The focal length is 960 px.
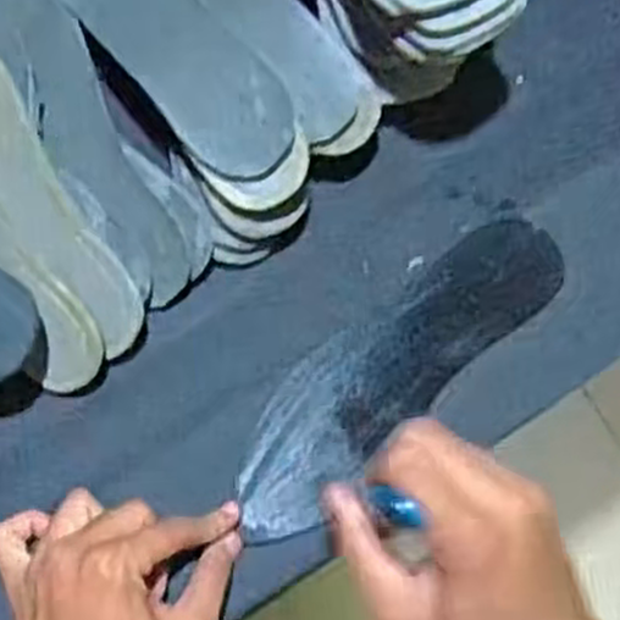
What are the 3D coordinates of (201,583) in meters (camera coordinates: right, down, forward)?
(-0.054, 0.138, 0.469)

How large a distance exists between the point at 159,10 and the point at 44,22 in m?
0.07

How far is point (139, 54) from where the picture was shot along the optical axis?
52.3 cm

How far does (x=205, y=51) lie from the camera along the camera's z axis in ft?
1.68

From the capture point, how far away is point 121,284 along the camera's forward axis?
0.51 metres

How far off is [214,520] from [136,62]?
24.7cm

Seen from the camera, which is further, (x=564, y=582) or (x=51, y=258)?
(x=51, y=258)

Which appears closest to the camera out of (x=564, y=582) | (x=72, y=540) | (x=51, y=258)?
(x=564, y=582)

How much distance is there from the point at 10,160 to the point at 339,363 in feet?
0.69

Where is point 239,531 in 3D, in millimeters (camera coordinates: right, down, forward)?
(-38, 119, 503)

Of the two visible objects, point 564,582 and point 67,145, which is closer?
point 564,582

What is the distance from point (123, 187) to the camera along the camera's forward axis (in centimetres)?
51.5

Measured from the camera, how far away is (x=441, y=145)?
0.58 meters

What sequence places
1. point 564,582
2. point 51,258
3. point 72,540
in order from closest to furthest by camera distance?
point 564,582
point 72,540
point 51,258

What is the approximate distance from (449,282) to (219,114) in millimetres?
161

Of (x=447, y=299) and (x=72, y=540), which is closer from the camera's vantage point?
(x=72, y=540)

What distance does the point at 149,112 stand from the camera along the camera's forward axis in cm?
51.9

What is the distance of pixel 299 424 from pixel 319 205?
12.8cm

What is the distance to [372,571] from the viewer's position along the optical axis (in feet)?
1.34

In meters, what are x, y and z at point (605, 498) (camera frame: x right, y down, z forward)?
(0.437, 0.285, 1.469)

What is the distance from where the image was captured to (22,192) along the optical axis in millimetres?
513

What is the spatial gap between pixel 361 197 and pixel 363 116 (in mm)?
50

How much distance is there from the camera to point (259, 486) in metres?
0.51
